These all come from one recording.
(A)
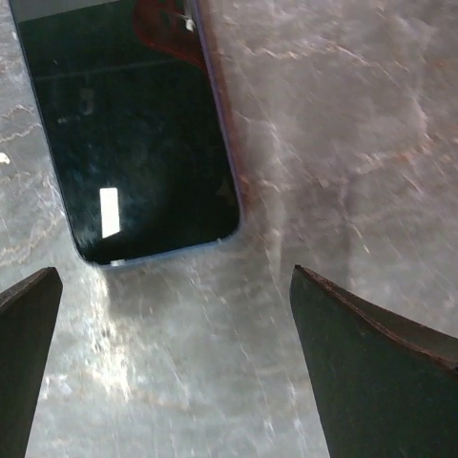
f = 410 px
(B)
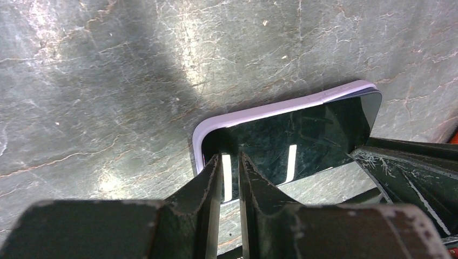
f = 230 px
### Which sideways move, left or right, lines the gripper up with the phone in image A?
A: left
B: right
A

